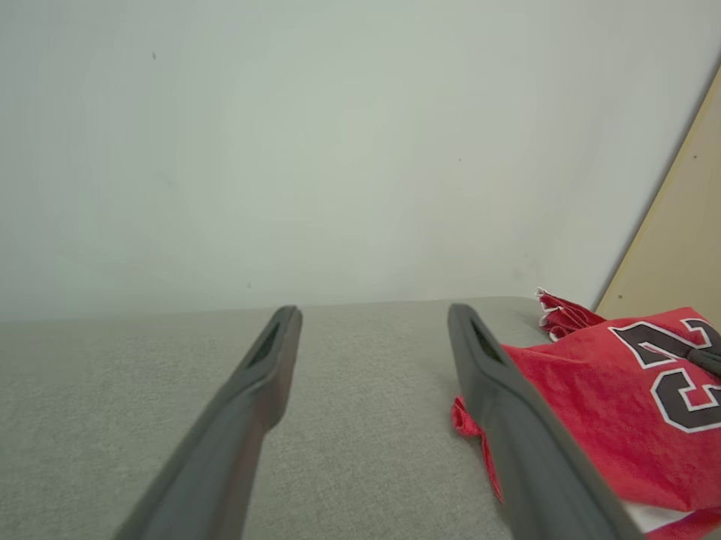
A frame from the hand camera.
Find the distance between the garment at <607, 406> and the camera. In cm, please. 25.6 cm
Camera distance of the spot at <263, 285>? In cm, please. 67.7 cm
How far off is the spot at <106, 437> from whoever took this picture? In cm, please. 21.8 cm
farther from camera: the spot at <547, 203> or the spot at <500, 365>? The spot at <547, 203>
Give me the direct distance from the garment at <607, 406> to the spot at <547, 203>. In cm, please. 81.6 cm
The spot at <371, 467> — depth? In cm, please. 23.7 cm
